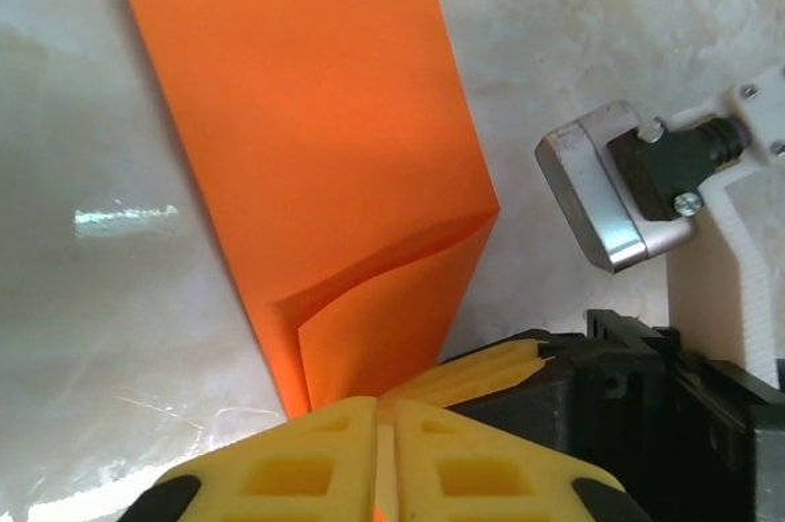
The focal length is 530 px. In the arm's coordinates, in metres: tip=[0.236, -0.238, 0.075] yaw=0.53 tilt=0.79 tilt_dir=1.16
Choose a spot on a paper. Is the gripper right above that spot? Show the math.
Paper: at (311, 133)
Spot straight below the gripper: (237, 351)
Gap right in the picture ~ 0.023 m
Gap up in the picture ~ 0.062 m
Picture right, in the arm's axes = (cos(yaw), sin(yaw)) = (cos(0.53), sin(0.53)) = (0.863, 0.506)
Picture up, in the arm's axes = (-sin(yaw), cos(yaw)) = (-0.506, 0.863)
Move = gap right * picture right + gap up * picture up = 0.023 * (0.863, 0.506) + 0.062 * (-0.506, 0.863) = (-0.012, 0.065) m
New position = tip + move = (0.236, -0.238) + (-0.012, 0.065) = (0.224, -0.173) m
Length of the move = sqrt((-0.012)**2 + 0.065**2) = 0.066 m
Lined up (within 0.02 m)? 0.066 >= 0.02, so no
